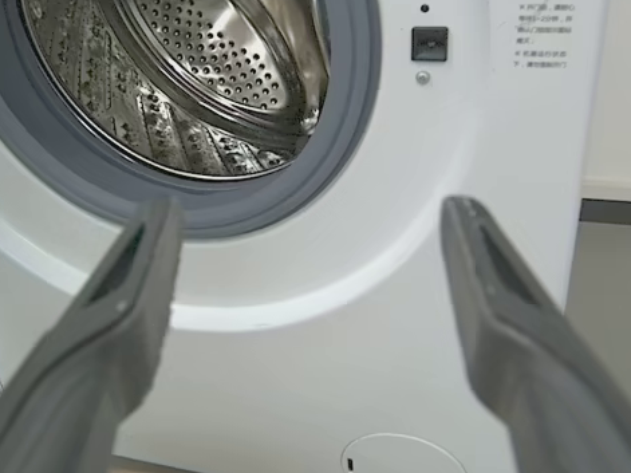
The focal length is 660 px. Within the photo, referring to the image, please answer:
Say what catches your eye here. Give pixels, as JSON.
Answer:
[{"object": "grey rubber ring", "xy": [23, 114]}]

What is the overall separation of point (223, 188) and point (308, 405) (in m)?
0.21

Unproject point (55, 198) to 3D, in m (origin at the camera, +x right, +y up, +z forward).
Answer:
(-0.226, 0.033, 0.567)

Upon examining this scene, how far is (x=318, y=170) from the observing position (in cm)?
47.8

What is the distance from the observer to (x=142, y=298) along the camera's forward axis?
3.54 inches

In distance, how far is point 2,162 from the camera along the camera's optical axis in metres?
0.56

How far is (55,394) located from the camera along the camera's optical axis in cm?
7.6

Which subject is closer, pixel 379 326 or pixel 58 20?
pixel 379 326

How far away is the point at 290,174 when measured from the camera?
48.5 cm

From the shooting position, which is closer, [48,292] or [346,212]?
[346,212]

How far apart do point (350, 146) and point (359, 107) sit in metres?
0.03

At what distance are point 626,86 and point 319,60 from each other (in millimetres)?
459

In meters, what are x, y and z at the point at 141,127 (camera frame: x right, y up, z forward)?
(-0.206, 0.128, 0.766)

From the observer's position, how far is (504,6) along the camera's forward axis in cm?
36.5

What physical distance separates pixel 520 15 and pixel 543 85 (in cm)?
4.4

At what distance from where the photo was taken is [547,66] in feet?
1.24

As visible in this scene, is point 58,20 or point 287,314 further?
point 58,20

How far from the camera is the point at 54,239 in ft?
1.93
